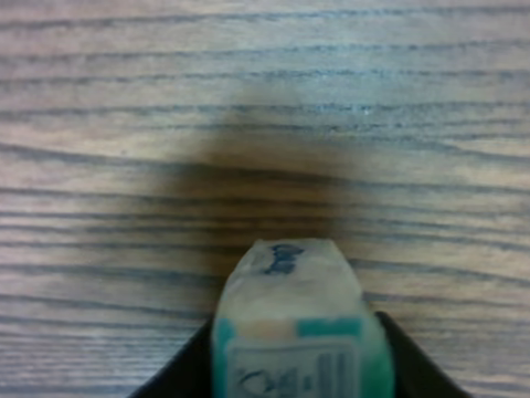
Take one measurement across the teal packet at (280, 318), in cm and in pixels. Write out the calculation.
Actual span ≈ 3.0 cm
Edge pixels: (215, 318), (375, 318)
Apparent span = 375 - 215 = 160 px
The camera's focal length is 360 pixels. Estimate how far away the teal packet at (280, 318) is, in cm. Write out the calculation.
Depth = focal length × actual span / apparent span = 360 × 3.0 / 160 = 6.8 cm
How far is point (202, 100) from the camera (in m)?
0.096
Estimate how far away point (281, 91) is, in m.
0.097
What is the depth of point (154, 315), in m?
0.101
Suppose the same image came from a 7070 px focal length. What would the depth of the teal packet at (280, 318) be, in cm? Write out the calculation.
Depth = focal length × actual span / apparent span = 7070 × 3.0 / 160 = 132.6 cm
